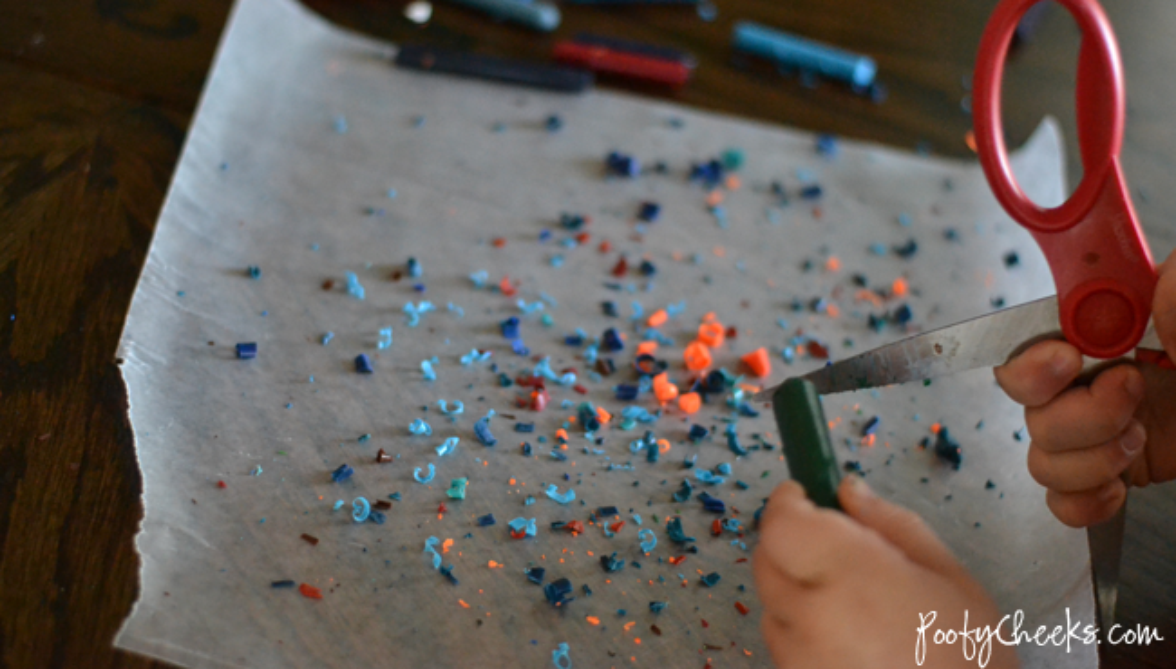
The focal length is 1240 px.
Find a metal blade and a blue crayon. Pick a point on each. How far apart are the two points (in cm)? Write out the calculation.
Metal blade: at (939, 351), depth: about 23.2 cm
Blue crayon: at (804, 53), depth: about 32.3 cm
Gap across the image: about 7.7 cm
Depth gap = 32.3 - 23.2 = 9.1 cm
Distance = sqrt(gap across the image^2 + depth gap^2) = sqrt(7.7^2 + 9.1^2) = 11.9 cm
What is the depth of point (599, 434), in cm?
24.9
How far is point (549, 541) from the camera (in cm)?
23.2
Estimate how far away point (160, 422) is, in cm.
23.4
